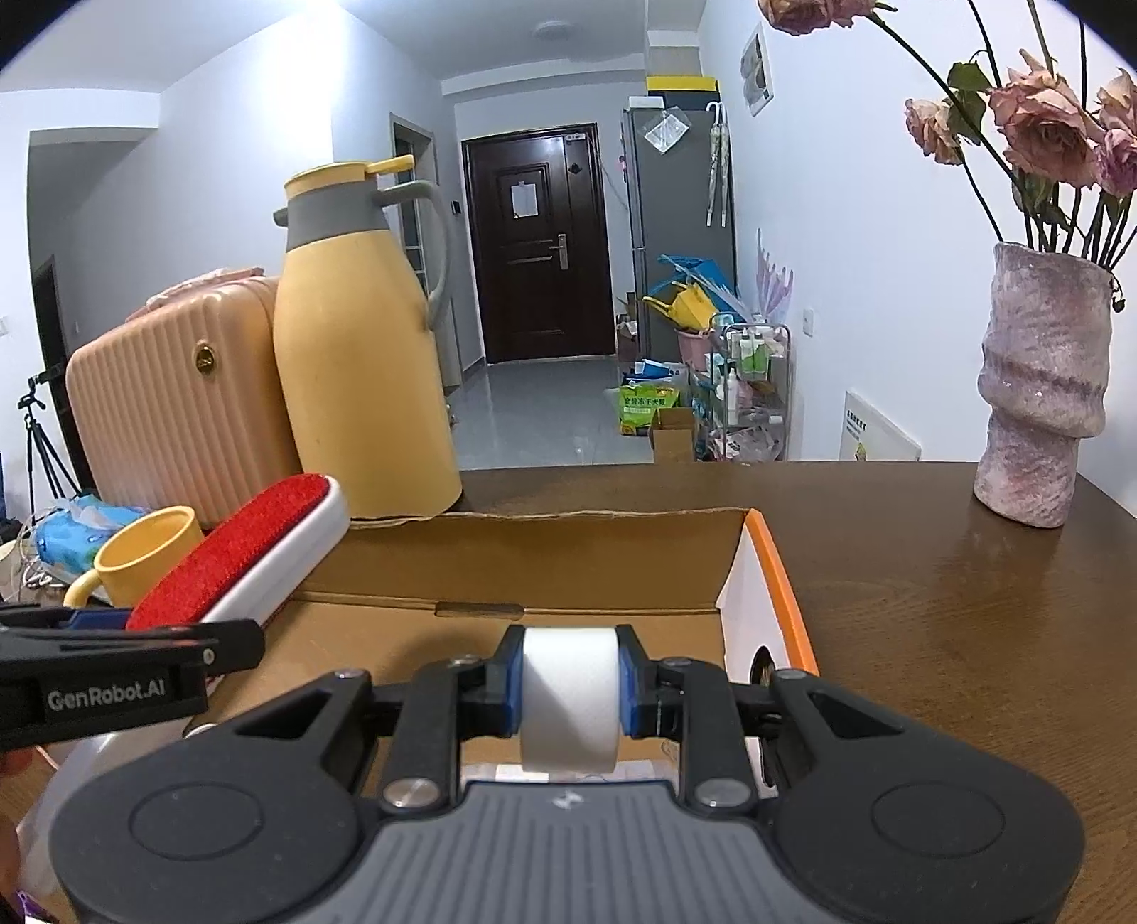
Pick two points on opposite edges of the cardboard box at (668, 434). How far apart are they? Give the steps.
Actual span ≈ 18.8 cm
Opposite edges: (649, 435), (697, 434)
Apparent span = √((697 − 649)² + (435 − 434)²) = 48 px
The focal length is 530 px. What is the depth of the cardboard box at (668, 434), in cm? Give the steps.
Depth = focal length × actual span ÷ apparent span = 530 × 18.8 ÷ 48 = 207.6 cm
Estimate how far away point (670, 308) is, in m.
2.48
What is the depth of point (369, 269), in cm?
35.7
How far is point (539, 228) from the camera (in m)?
4.07
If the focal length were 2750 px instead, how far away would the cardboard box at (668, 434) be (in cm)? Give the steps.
Depth = focal length × actual span ÷ apparent span = 2750 × 18.8 ÷ 48 = 1077.1 cm
